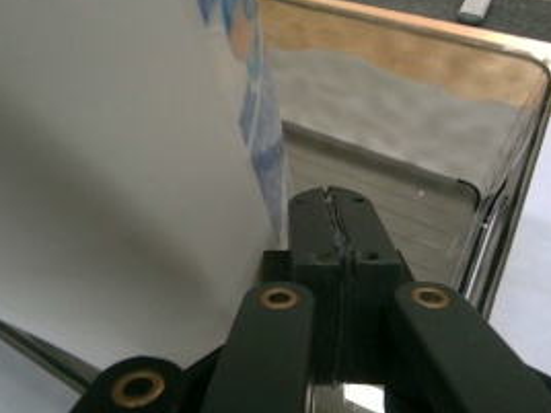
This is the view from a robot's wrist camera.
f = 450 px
the point at (426, 87) depth estimate: 0.179 meters.
viewer distance to the point at (527, 15): 1.205 meters.
depth to the point at (272, 46): 0.202 meters.
